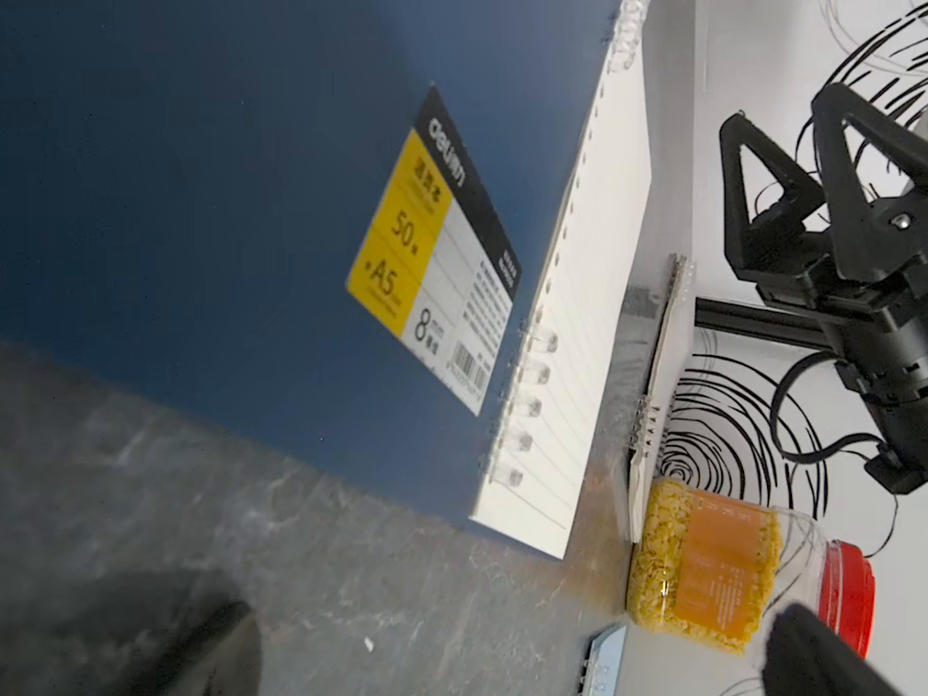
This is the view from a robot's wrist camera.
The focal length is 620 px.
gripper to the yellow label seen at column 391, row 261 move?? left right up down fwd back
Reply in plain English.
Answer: Relative to the jaws and in their own frame, the yellow label seen at column 391, row 261 is 2.4 centimetres to the left, 3.7 centimetres up and 4.3 centimetres forward.
